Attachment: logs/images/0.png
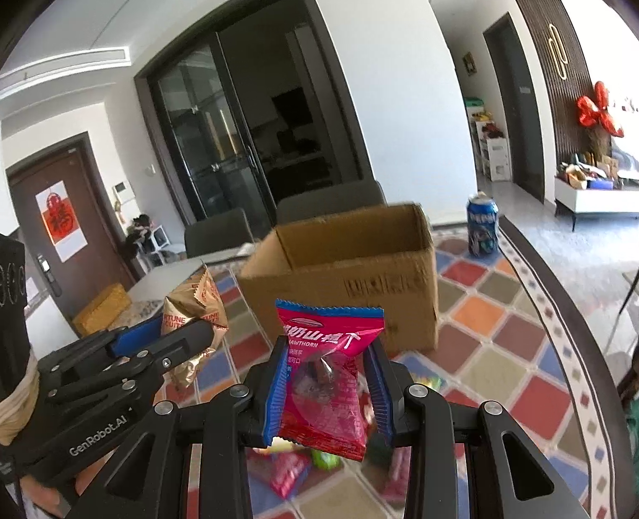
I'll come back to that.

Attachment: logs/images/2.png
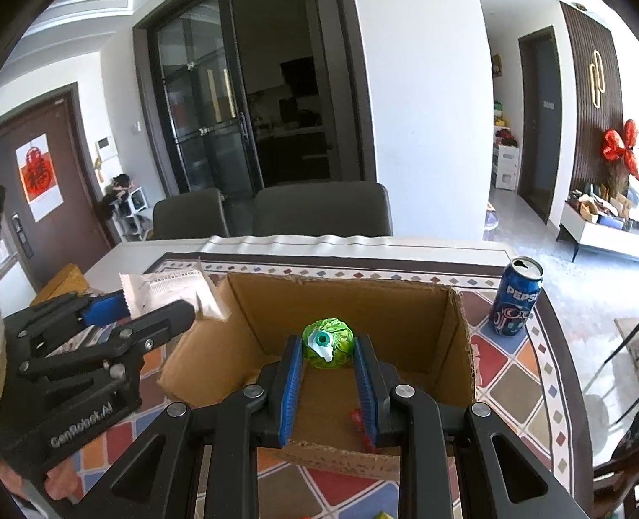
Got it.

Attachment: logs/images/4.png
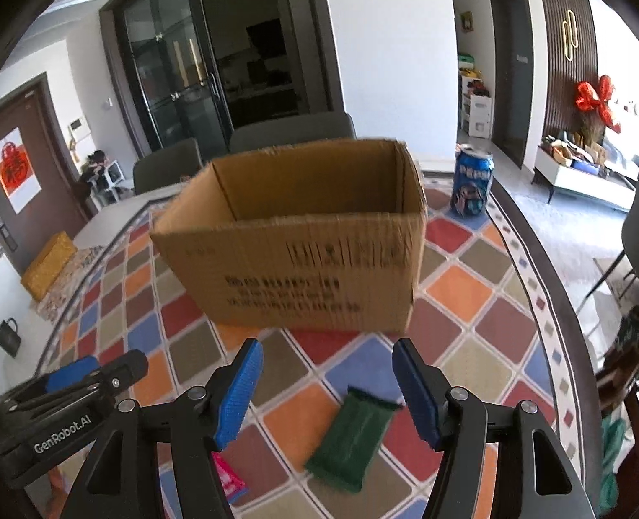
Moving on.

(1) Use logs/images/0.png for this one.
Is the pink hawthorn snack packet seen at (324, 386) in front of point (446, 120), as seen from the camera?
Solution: Yes.
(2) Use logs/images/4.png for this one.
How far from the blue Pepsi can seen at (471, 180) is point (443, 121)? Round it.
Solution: Best guess: 108 cm.
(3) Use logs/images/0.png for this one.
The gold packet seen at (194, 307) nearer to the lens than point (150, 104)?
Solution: Yes.
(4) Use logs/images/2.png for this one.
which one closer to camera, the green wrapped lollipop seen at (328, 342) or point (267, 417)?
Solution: Looks like point (267, 417).
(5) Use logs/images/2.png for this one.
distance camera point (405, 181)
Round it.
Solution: Approximately 120 cm.
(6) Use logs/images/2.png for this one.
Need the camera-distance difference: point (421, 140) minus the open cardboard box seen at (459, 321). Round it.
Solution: Around 88 cm deeper.
